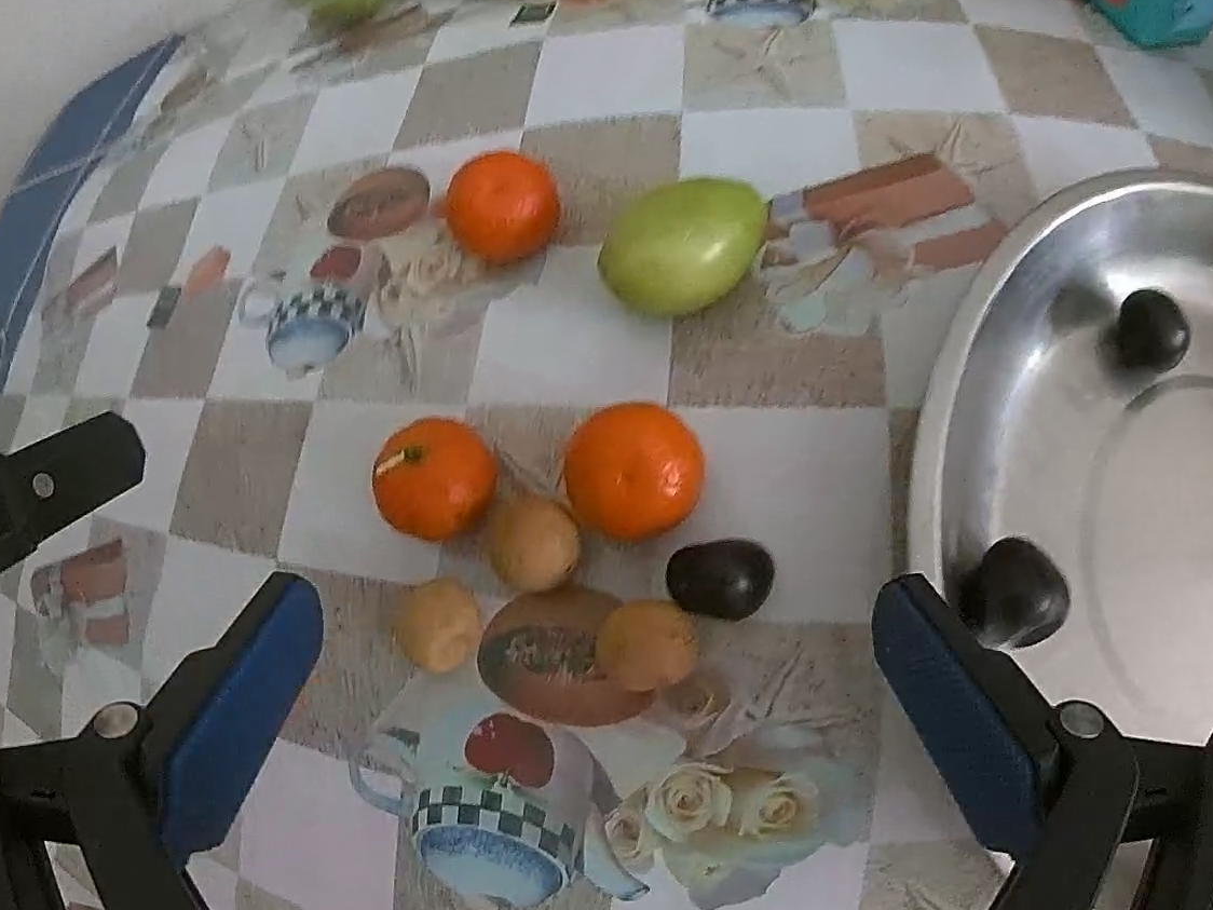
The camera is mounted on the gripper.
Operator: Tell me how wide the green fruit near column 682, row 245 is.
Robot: 3.8 centimetres.
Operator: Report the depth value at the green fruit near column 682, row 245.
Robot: 18.4 centimetres.
